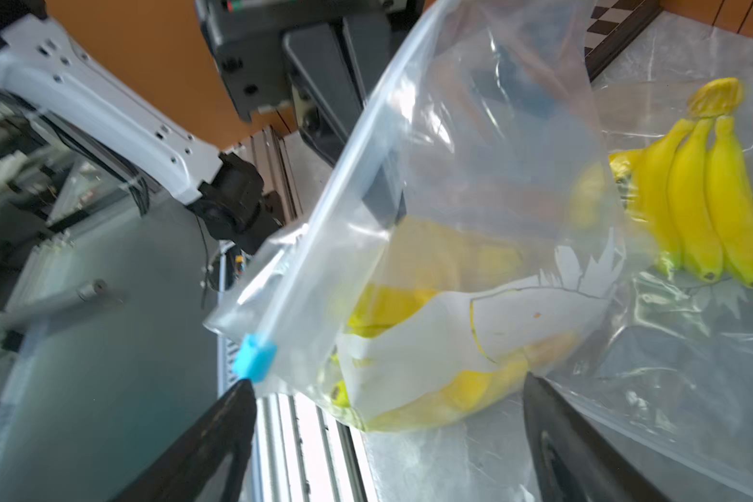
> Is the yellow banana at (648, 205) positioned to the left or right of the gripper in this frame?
Right
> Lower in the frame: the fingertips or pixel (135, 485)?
Pixel (135, 485)
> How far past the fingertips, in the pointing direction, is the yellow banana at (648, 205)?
Approx. 25.1 centimeters
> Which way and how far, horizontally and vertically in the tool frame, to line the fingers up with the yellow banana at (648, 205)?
Right 27.3 centimeters, down 6.0 centimeters
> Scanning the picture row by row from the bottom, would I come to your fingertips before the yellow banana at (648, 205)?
Yes
